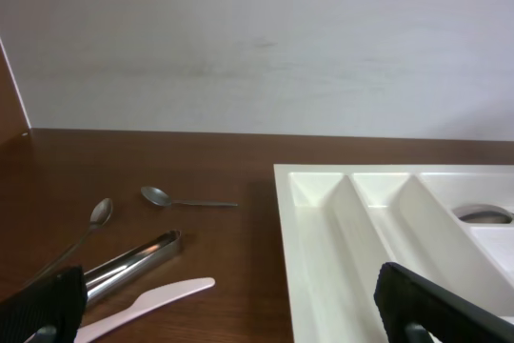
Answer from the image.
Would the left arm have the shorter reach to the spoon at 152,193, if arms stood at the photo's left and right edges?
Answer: yes
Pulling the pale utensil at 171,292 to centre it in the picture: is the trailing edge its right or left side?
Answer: left
